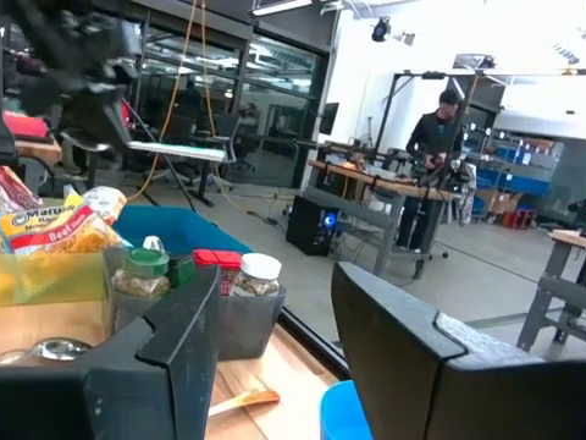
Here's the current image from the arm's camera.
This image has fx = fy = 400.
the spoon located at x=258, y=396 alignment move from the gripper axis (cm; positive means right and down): [-0.1, +24.1]
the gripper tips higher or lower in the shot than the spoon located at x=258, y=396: higher
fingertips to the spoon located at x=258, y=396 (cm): 31.3
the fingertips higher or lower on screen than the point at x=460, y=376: higher
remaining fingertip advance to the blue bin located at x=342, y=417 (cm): 16.5
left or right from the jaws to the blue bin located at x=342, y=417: right
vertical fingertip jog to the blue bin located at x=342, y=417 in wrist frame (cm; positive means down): +23.0
